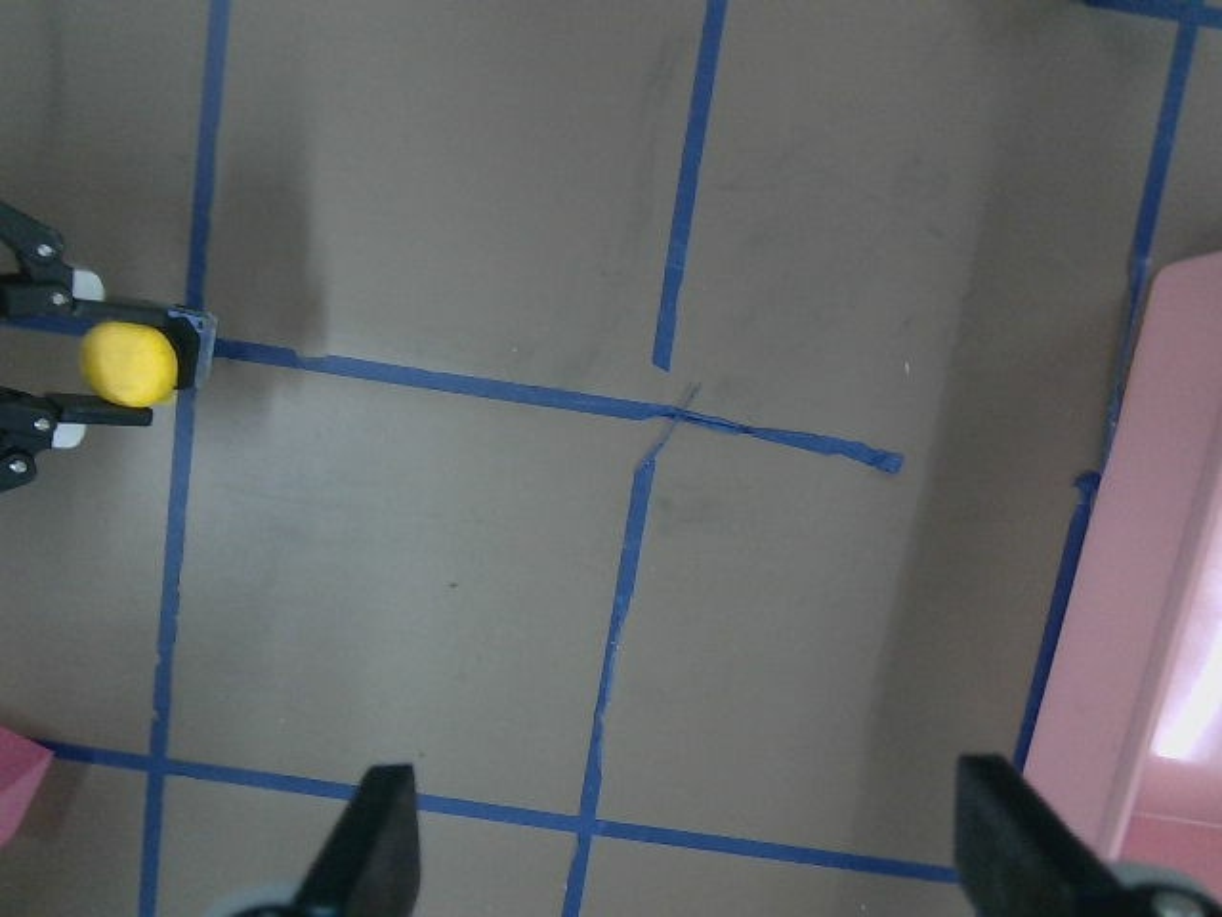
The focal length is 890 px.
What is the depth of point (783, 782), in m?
0.496
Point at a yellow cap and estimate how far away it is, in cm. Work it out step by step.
Pixel: (128, 362)
Opposite edges: (128, 323), (128, 405)
Span in the image = 405 - 323 = 82 px
Actual span: about 3.5 cm
Distance from the camera = focal length * actual span / span in the image = 890 * 3.5 / 82 = 38.0 cm
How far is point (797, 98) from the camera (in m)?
0.442
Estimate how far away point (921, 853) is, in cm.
50.3
